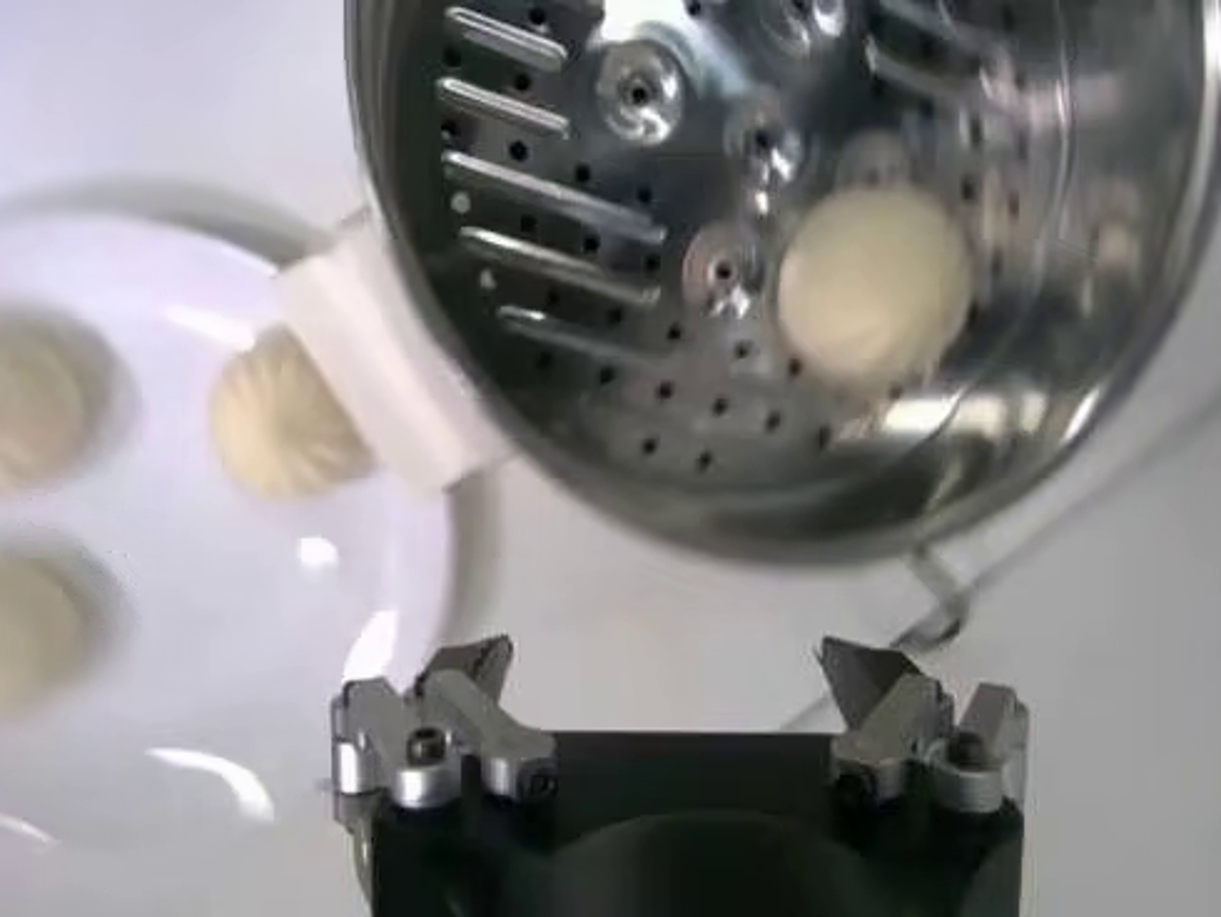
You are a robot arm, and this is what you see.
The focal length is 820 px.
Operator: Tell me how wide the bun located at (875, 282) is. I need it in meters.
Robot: roughly 0.072 m
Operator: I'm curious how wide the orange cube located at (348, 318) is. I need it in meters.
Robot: no orange cube in this image
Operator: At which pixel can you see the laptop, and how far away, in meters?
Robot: not in view
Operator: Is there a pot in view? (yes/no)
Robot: yes
